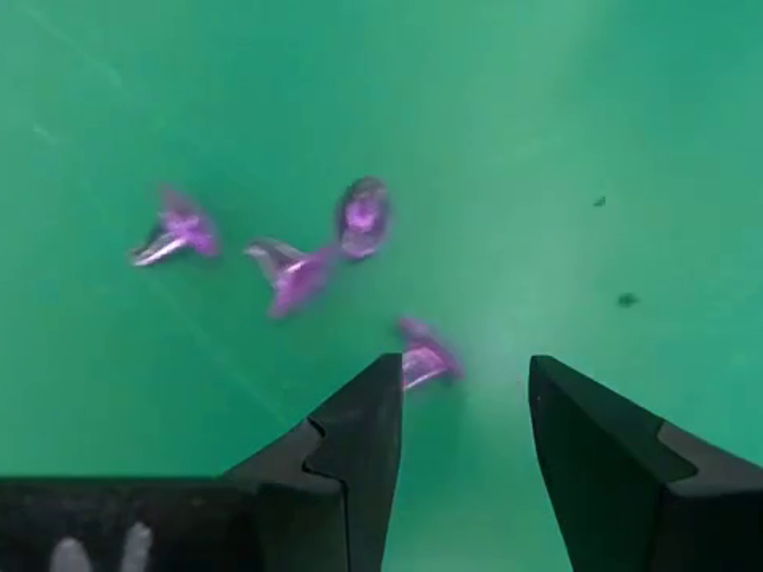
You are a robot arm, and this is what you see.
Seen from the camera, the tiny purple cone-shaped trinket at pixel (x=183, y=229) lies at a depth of 14 centimetres.
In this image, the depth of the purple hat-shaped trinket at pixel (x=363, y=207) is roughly 15 centimetres.
